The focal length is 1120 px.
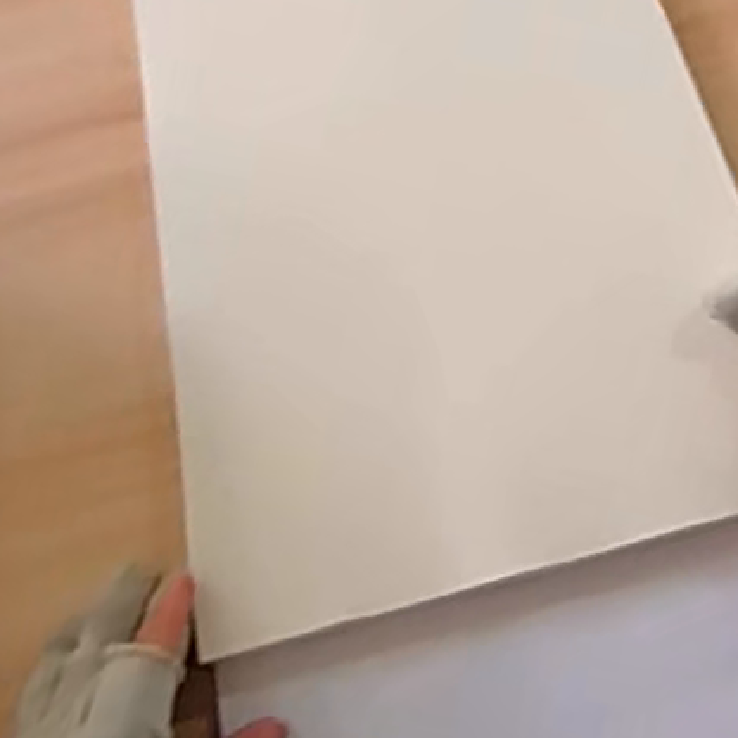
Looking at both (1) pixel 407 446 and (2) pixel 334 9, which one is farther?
(2) pixel 334 9

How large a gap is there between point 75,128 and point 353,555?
0.857ft

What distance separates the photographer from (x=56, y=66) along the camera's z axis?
593mm

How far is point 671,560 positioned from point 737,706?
57 millimetres

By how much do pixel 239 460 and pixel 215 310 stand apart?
0.072 meters

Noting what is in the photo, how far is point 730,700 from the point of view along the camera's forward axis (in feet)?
1.378

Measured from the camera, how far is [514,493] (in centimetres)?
46.7

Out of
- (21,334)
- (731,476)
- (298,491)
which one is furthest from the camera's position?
(21,334)

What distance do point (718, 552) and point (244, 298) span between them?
23.5cm

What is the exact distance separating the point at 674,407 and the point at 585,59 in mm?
187

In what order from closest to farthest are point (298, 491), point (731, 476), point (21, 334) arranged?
point (731, 476)
point (298, 491)
point (21, 334)

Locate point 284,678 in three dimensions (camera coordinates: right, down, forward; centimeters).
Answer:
(-3.0, 11.7, 45.9)

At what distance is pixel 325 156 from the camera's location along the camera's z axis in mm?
547

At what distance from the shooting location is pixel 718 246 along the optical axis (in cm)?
47.5

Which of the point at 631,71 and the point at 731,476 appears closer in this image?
the point at 731,476

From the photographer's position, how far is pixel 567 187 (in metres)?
0.517

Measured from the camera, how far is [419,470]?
19.02 inches

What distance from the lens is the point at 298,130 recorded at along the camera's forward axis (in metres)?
0.551

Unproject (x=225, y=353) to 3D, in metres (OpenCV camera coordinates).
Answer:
(-0.062, -0.008, 0.513)

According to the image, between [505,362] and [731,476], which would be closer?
[731,476]

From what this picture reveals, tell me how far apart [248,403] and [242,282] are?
0.059 metres

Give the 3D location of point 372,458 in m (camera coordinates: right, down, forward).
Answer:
(0.003, 0.037, 0.488)

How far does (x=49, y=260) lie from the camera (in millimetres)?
550
